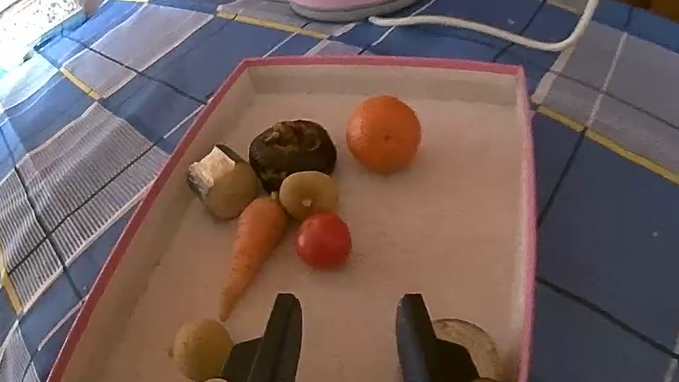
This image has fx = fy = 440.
The real-world width of the small red tomato is close to 2.4 centimetres.
The small red tomato has a depth from the camera of 18.8 centimetres.
